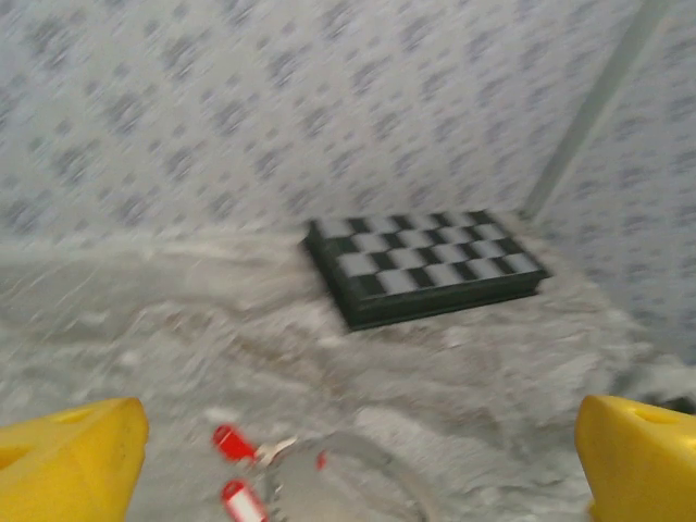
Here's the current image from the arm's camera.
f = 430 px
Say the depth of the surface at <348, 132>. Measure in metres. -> 0.617 m
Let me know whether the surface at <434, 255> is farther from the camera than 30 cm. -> Yes
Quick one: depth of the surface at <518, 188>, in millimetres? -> 897 mm
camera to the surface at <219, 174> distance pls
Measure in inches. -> 22.4 in
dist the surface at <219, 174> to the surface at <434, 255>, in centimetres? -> 32.4 cm
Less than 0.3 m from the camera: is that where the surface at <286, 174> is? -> No
